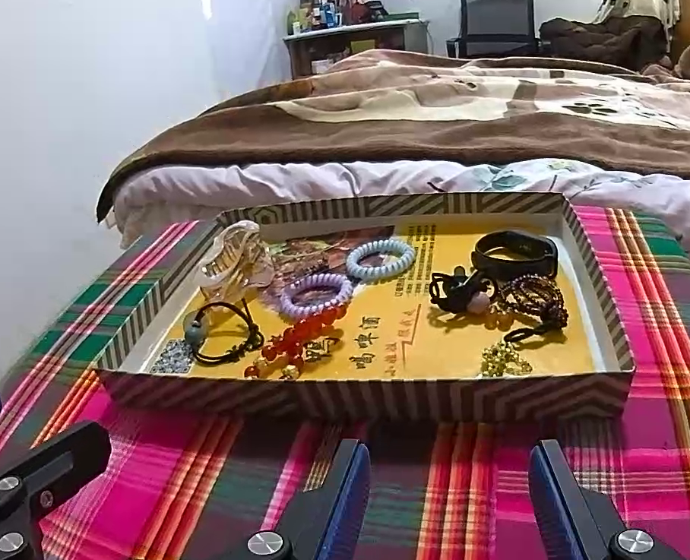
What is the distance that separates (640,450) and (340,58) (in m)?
2.759

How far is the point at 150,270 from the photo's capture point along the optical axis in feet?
1.520

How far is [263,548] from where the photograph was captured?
0.075 metres

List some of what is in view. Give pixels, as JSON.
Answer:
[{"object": "black band", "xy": [516, 254]}]

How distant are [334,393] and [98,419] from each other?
18.3 centimetres

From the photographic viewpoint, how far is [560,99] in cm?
110.5

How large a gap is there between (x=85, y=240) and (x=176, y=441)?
4.836ft

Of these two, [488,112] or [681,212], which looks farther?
[488,112]

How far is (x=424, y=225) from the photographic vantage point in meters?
0.417

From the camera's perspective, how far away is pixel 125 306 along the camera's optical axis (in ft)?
1.345

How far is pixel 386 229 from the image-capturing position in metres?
0.425

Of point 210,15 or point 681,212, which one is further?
point 210,15

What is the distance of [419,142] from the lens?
801 mm

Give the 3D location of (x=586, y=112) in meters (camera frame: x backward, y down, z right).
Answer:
(-0.969, -0.422, 0.554)

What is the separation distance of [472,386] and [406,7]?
2926mm

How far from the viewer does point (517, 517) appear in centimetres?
17.7

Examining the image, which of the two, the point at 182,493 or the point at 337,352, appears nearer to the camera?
the point at 182,493

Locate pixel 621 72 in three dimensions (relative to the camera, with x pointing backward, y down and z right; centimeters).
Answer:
(-158.3, -92.4, 109.4)
